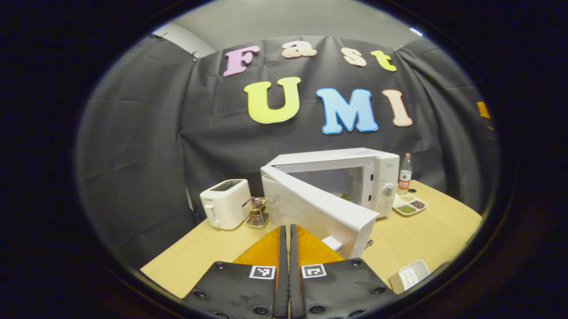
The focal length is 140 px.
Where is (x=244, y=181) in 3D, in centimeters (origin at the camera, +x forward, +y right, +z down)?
(63.3, -19.0, 10.3)

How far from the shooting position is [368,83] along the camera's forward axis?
701mm

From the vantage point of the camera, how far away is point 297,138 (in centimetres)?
78.4

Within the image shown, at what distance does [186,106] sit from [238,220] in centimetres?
94.4

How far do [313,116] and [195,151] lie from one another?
2.538 feet

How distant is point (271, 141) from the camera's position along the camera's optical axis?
2.593 feet

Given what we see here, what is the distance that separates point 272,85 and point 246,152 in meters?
0.496

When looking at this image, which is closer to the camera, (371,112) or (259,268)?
(259,268)

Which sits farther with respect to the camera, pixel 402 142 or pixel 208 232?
pixel 402 142

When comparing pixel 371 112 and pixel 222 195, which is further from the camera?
pixel 371 112

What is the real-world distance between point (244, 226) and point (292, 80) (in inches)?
36.39

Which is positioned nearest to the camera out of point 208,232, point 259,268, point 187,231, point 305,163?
point 259,268

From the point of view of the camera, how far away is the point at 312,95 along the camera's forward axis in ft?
2.462

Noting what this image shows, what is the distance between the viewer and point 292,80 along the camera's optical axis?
739 mm

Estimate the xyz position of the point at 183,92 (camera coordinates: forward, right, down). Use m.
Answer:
(0.736, -0.759, -0.593)

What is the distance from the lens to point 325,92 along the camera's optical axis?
739 mm

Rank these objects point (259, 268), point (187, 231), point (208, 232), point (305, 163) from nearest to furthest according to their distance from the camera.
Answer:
point (259, 268), point (305, 163), point (208, 232), point (187, 231)

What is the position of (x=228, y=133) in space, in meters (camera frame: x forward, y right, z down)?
(0.781, -0.335, -0.194)

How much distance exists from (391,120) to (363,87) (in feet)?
1.001

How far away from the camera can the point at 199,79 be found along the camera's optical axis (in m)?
0.771

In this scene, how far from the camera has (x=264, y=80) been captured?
761mm

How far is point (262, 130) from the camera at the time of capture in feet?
2.553

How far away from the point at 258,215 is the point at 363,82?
1070 mm
